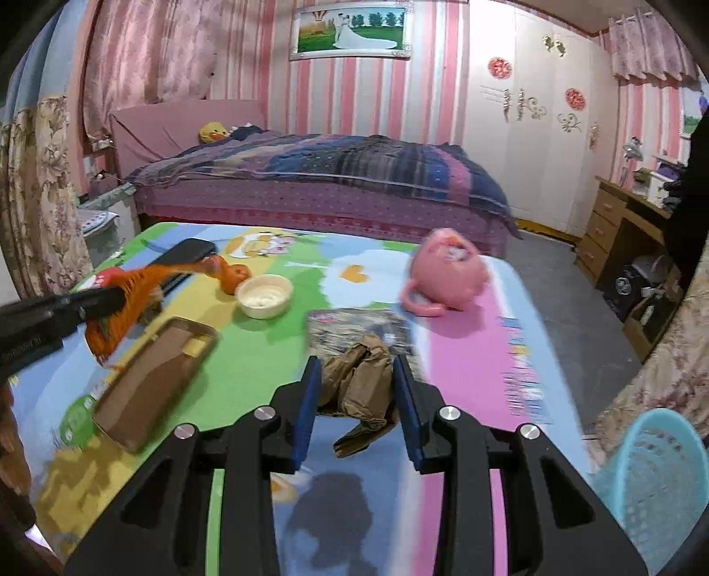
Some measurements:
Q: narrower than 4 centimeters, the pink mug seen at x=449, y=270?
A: No
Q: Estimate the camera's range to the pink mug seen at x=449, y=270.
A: I'd estimate 26.5 centimeters.
